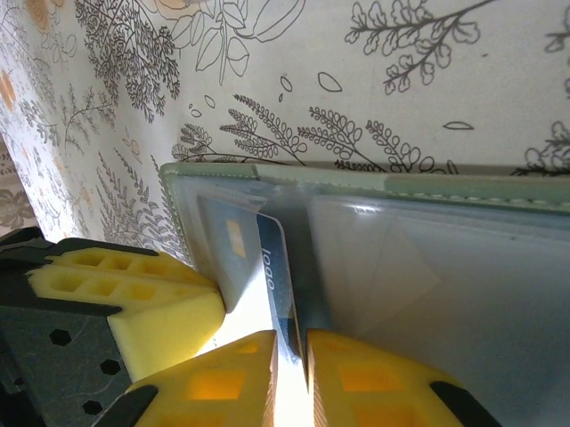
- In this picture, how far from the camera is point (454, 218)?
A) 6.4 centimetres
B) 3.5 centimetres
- A
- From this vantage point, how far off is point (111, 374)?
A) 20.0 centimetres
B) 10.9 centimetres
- B
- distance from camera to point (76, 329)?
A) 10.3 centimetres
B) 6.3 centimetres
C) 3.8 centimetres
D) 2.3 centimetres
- A
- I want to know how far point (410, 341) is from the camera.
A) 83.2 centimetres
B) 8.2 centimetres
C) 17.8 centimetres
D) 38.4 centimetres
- B
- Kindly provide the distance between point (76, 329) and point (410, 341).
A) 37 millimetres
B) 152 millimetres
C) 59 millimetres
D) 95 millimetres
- D
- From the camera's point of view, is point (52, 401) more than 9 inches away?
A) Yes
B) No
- B
